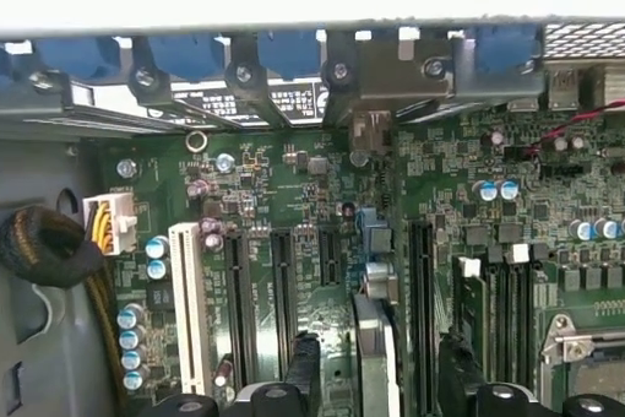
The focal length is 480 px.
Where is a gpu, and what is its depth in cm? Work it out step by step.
Position in the image: (375, 373)
Endpoints: (361, 391), (399, 388)
Span in the image = √((399 − 361)² + (391 − 388)²) = 38 px
Physical span ≈ 1.2 cm
Depth = focal length × physical span ÷ span in the image = 480 × 1.2 ÷ 38 = 15.2 cm
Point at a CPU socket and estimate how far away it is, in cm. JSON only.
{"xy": [614, 350], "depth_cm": 23.0}
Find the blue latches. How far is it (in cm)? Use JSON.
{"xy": [186, 54], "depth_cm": 8.9}
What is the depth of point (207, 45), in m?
0.088
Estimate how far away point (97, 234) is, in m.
0.176
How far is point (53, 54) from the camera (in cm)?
8.7
